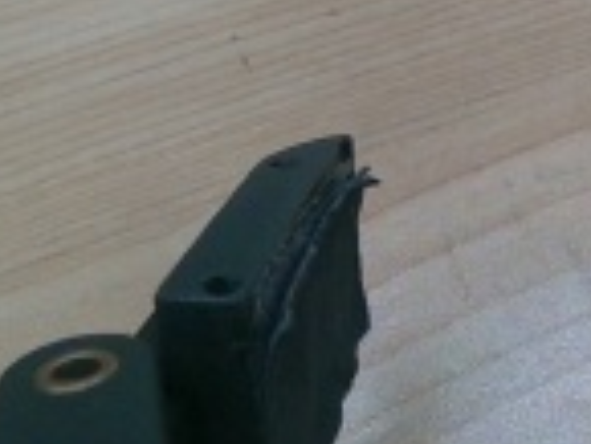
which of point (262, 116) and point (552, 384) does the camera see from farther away Point (262, 116) is further.
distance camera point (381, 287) It's 5.7 inches away.
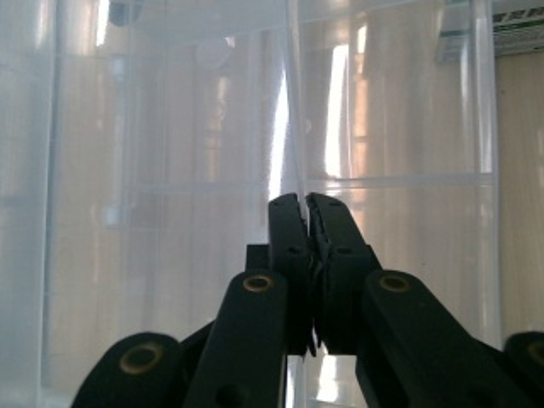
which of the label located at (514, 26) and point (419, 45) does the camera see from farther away Point (419, 45) is further.
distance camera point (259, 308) It's 2.6 inches away.
